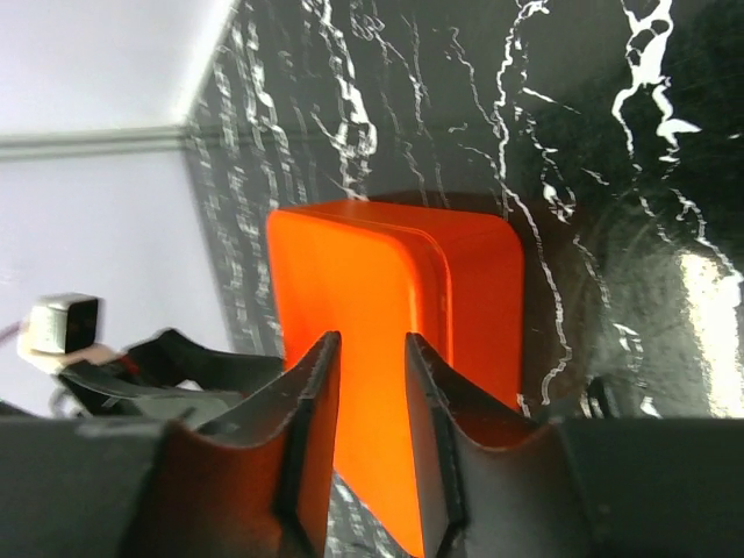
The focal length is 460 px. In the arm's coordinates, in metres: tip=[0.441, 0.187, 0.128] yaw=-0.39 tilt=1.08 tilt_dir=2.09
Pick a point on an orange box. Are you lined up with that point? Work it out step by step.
Orange box: pixel (465, 291)
Where the gripper would land if lowered straight down: (576, 283)
Gap right in the image: about -0.029 m
Gap up in the image: about -0.003 m
Image right, in the arm's axes = (cos(yaw), sin(yaw)) = (cos(-0.39), sin(-0.39)) = (0.925, -0.380)
Image up, in the arm's axes = (-sin(yaw), cos(yaw)) = (0.380, 0.925)
Move = gap right * image right + gap up * image up = -0.029 * (0.925, -0.380) + (-0.003) * (0.380, 0.925) = (-0.028, 0.008) m
Target = tip + move = (0.441, 0.187) + (-0.028, 0.008) = (0.413, 0.195) m
Length of the move = sqrt((-0.028)^2 + 0.008^2) = 0.029 m
Lined up (within 0.02 m)? 0.029 >= 0.02, so no
